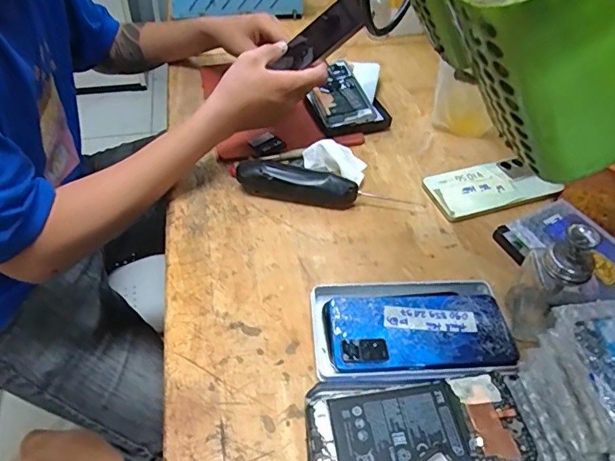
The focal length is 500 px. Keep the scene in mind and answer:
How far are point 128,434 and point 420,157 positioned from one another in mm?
539

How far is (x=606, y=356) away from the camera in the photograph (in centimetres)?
30.5

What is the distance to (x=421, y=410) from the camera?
0.383 m

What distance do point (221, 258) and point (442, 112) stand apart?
1.209 ft

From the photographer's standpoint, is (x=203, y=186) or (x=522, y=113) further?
(x=203, y=186)

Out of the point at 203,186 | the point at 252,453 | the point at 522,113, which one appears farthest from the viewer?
the point at 203,186

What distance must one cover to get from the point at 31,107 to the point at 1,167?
155mm

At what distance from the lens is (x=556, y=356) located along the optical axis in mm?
382

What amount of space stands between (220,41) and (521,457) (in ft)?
2.160

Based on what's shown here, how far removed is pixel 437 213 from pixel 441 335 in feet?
0.576

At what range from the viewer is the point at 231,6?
2.885 feet

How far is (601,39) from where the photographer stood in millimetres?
182

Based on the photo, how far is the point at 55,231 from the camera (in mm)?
518

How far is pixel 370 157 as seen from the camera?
64.9cm

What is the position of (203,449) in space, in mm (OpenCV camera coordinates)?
(-82, 172, 391)

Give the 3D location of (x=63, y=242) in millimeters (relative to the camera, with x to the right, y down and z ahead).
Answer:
(-260, 13, 528)

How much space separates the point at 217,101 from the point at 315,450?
0.381 meters

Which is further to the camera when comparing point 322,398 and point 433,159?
point 433,159

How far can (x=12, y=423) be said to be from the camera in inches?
40.11

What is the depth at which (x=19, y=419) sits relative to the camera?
3.363ft

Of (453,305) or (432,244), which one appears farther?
(432,244)

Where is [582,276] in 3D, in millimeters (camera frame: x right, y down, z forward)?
(226, 38, 409)

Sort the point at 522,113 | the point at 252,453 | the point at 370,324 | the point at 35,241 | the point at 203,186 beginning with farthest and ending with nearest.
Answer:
the point at 203,186
the point at 35,241
the point at 370,324
the point at 252,453
the point at 522,113
